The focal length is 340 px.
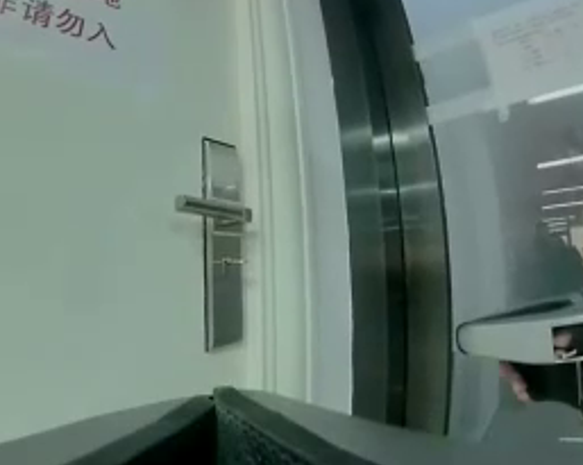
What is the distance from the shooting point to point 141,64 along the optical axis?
0.447m

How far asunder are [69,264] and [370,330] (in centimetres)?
62.4

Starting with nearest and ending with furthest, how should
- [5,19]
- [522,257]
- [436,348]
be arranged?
[5,19] → [522,257] → [436,348]

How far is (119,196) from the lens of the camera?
1.302ft

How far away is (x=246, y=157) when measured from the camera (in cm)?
59.1

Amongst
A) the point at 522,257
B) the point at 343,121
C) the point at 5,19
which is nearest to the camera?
the point at 5,19

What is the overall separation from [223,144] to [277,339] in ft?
1.114

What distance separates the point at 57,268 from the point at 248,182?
34.5 centimetres

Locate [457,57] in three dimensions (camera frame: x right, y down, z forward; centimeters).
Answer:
(44.6, -44.7, 82.7)

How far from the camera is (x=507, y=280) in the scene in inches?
28.44

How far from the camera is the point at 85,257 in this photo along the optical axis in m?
0.351

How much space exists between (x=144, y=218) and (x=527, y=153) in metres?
0.804

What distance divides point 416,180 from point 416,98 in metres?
0.224

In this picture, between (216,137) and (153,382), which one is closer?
(153,382)

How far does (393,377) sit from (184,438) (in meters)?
0.762

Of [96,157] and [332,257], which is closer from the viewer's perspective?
[96,157]

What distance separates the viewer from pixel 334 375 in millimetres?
689

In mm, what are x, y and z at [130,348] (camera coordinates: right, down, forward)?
(-196, 147, 381)

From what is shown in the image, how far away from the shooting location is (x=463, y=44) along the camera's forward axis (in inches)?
32.16

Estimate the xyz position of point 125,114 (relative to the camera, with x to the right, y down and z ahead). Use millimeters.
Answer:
(-222, -165, 417)

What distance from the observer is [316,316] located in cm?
62.4

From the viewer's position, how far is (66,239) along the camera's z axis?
33.5 cm

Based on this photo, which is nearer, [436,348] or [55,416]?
[55,416]
